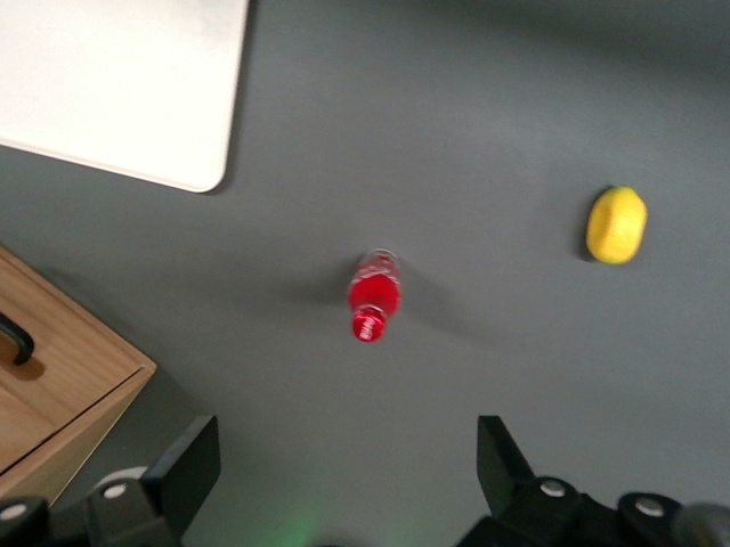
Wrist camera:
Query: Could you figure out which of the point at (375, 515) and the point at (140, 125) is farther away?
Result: the point at (375, 515)
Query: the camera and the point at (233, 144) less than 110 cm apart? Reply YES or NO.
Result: YES
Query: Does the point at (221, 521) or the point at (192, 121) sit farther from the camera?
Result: the point at (221, 521)
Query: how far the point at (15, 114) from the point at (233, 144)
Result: 27.3 cm
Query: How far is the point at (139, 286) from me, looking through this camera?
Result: 58.2 cm
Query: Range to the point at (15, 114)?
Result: 53.2 cm
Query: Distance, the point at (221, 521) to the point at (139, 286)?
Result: 38.9 cm
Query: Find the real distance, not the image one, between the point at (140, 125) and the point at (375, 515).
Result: 62.2 cm
